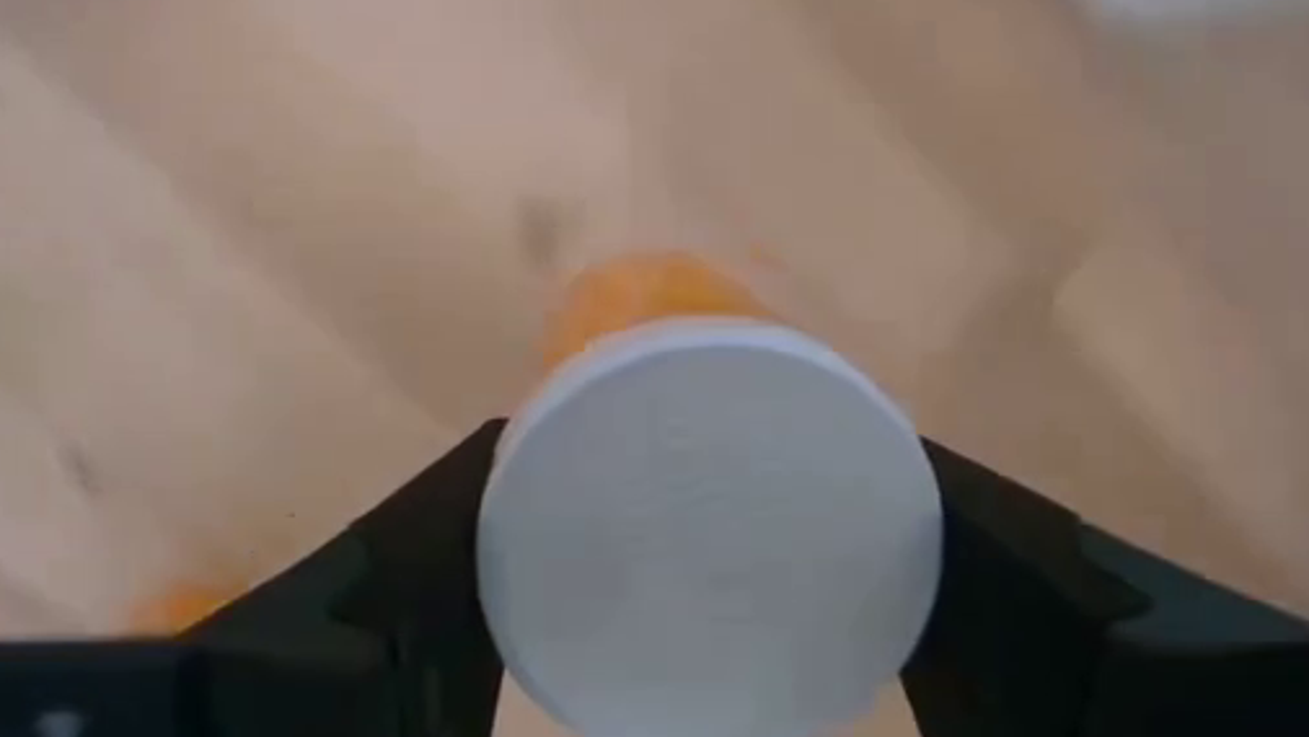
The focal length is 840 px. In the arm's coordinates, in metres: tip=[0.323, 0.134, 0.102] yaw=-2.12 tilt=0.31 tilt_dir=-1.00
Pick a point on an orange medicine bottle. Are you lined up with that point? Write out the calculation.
Orange medicine bottle: at (710, 534)
Spot straight below the gripper: (705, 463)
Gap right in the picture ≈ -0.008 m
Gap up in the picture ≈ 0.001 m
Picture right, in the arm's axes = (cos(yaw), sin(yaw)) = (cos(-2.12), sin(-2.12)) = (-0.522, -0.853)
Picture up, in the arm's axes = (-sin(yaw), cos(yaw)) = (0.853, -0.522)
Move = gap right × picture right + gap up × picture up = -0.008 × (-0.522, -0.853) + 0.001 × (0.853, -0.522) = (0.005, 0.006) m
Target = tip + move = (0.323, 0.134) + (0.005, 0.006) = (0.328, 0.140) m
Length of the move = √(0.005² + 0.006²) = 0.008 m
Lined up (within 0.02 m)? 0.008 < 0.02, so yes
